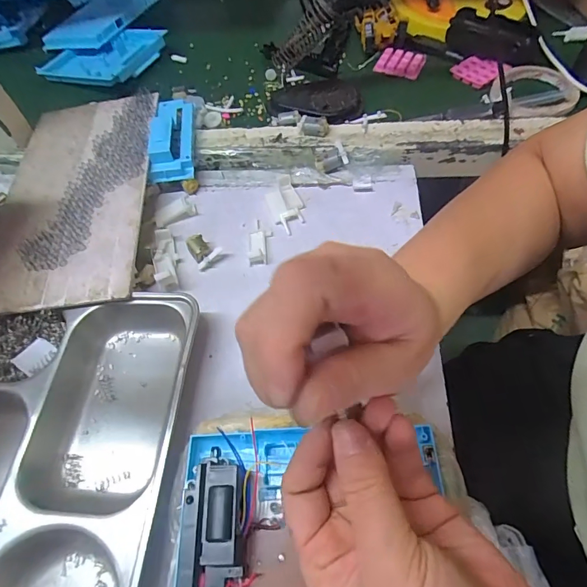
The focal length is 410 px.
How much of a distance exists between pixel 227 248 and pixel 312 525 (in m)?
0.285

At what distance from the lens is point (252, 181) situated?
0.463 m

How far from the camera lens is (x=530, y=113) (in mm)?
465

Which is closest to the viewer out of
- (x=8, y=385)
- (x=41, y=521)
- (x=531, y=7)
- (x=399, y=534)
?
(x=399, y=534)

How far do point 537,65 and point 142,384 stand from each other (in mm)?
590

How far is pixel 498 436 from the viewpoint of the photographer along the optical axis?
396mm

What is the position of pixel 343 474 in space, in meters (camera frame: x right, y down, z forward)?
(0.021, 0.075, 0.169)

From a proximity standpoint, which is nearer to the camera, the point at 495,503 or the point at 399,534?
the point at 399,534

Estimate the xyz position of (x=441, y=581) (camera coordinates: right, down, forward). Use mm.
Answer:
(53, 103, 145)

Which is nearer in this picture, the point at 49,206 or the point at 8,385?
the point at 8,385

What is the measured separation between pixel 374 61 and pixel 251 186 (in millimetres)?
273

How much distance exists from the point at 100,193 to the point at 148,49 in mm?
314

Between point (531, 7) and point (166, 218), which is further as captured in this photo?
point (531, 7)

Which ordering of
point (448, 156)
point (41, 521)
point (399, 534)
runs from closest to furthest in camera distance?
point (399, 534)
point (41, 521)
point (448, 156)

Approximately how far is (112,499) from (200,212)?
28.6 cm

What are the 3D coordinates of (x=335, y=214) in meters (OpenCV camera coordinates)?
(0.044, -0.083, 0.427)

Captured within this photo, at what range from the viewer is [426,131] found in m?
0.462

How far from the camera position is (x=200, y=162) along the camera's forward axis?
1.574 ft

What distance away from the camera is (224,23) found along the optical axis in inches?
25.87

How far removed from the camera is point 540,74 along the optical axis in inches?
19.97

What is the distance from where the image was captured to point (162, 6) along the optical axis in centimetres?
65.7

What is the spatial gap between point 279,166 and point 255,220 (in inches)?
3.25

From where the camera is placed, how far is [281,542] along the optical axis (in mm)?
247
